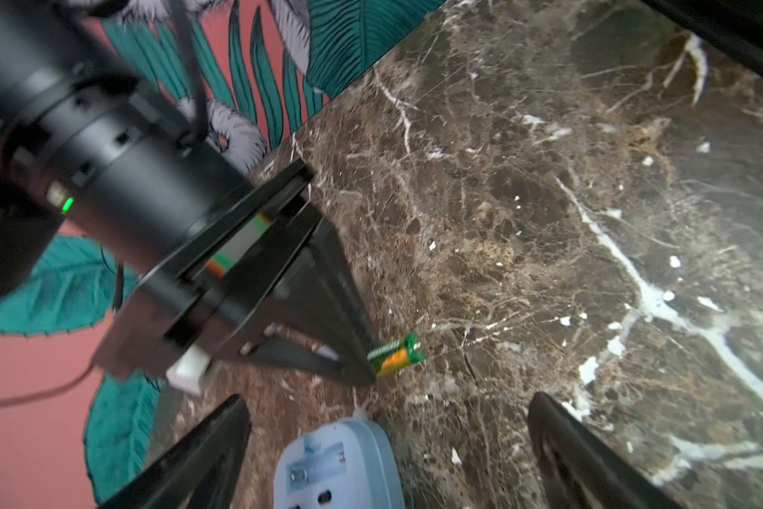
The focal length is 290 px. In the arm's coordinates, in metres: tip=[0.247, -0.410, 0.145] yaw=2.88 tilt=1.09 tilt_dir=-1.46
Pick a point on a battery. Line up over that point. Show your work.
Battery: at (397, 353)
Going straight down, the gripper lands at: (499, 410)
Offset right in the picture ~ -0.019 m
Offset up in the picture ~ 0.023 m
Picture right, in the arm's axes = (cos(yaw), sin(yaw)) = (cos(2.88), sin(2.88)) = (-0.966, 0.259)
Picture up, in the arm's axes = (-sin(yaw), cos(yaw)) = (-0.259, -0.966)
Move = offset right * picture right + offset up * picture up = -0.019 * (-0.966, 0.259) + 0.023 * (-0.259, -0.966) = (0.012, -0.027) m
Goal = tip + move = (0.247, -0.410) + (0.012, -0.027) = (0.259, -0.437) m
Length of the move = sqrt(0.012**2 + (-0.027)**2) = 0.030 m
Lined up before the move (within 0.02 m)? 0.030 >= 0.02, so no
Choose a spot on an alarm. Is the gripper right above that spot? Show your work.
Alarm: at (338, 462)
Going straight down, the gripper lands at: (499, 410)
Offset right in the picture ~ -0.104 m
Offset up in the picture ~ -0.029 m
Picture right, in the arm's axes = (cos(yaw), sin(yaw)) = (cos(2.88), sin(2.88)) = (-0.966, 0.259)
Picture up, in the arm's axes = (-sin(yaw), cos(yaw)) = (-0.259, -0.966)
Move = offset right * picture right + offset up * picture up = -0.104 * (-0.966, 0.259) + (-0.029) * (-0.259, -0.966) = (0.108, 0.001) m
Goal = tip + move = (0.247, -0.410) + (0.108, 0.001) = (0.355, -0.409) m
Length of the move = sqrt(0.108**2 + 0.001**2) = 0.108 m
Lined up (within 0.02 m)? 0.108 >= 0.02, so no
